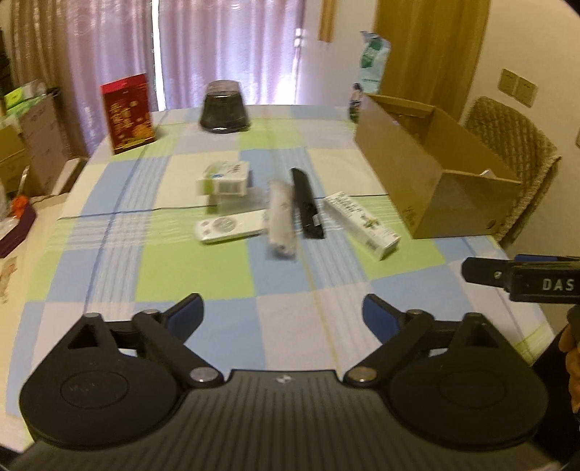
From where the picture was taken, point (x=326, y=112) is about 74.7cm away.
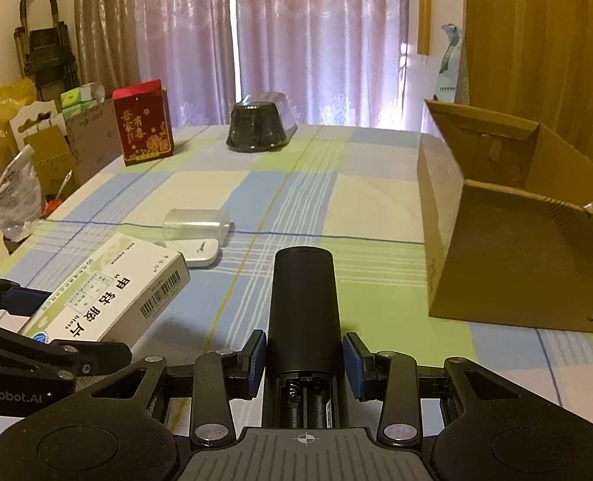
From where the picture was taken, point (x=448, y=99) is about 49.0cm away.
